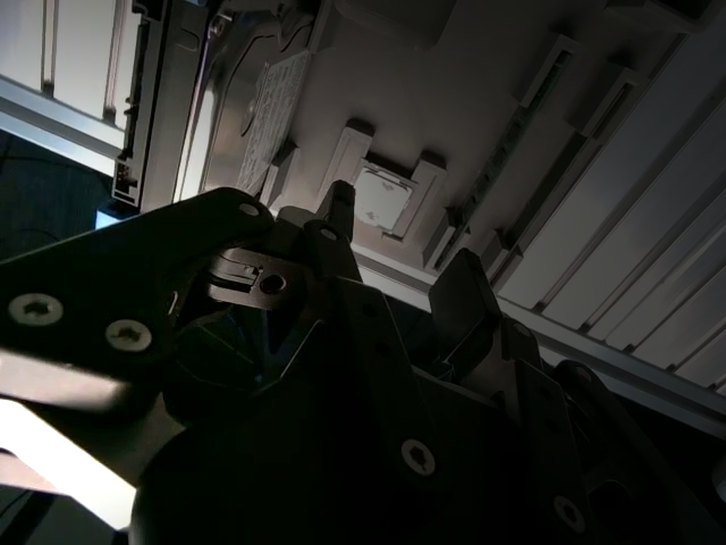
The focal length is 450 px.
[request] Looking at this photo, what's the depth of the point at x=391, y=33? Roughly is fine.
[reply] 116 millimetres
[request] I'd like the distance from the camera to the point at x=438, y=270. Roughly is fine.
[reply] 280 millimetres
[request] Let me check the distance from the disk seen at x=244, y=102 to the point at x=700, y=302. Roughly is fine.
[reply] 327 millimetres
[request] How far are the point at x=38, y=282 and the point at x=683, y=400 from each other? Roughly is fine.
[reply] 436 millimetres
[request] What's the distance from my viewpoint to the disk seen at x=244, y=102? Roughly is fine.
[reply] 146 millimetres
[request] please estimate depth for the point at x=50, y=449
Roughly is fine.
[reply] 62 millimetres
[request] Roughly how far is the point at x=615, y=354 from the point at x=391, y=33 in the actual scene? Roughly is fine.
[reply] 316 millimetres
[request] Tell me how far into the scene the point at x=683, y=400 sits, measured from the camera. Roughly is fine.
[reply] 357 millimetres
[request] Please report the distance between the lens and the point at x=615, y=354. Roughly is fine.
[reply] 339 millimetres
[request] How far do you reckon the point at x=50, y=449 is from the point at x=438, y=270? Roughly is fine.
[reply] 238 millimetres
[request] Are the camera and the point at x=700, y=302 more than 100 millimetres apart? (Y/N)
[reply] Y
